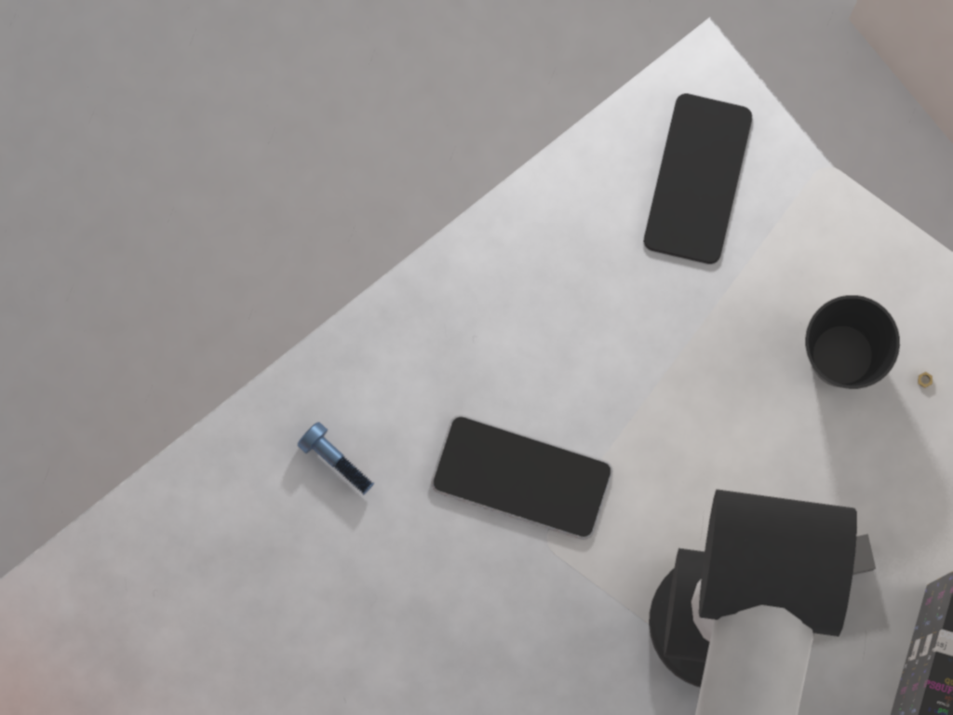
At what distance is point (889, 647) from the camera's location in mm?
3192

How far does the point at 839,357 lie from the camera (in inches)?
126.89

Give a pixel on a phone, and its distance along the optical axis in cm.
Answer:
(521,477), 320.4 cm

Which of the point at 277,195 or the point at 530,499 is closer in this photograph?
the point at 530,499

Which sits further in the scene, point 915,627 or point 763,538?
point 915,627

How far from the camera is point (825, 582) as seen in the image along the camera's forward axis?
8.203 ft

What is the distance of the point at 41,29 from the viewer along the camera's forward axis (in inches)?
161.63

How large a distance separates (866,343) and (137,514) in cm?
69.4

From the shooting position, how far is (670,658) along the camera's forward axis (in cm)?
315.6

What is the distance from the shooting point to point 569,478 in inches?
126.15

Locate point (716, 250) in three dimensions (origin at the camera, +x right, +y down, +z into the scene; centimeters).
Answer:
(22.3, -9.9, 323.2)

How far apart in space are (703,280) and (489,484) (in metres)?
0.277

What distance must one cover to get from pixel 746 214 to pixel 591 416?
0.240m

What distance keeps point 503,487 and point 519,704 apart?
20.0 centimetres

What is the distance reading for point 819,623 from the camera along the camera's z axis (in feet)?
8.264

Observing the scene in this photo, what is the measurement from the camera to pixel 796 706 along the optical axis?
2.533 m

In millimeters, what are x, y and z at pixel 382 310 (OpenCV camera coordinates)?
(-87, -44, 3234)
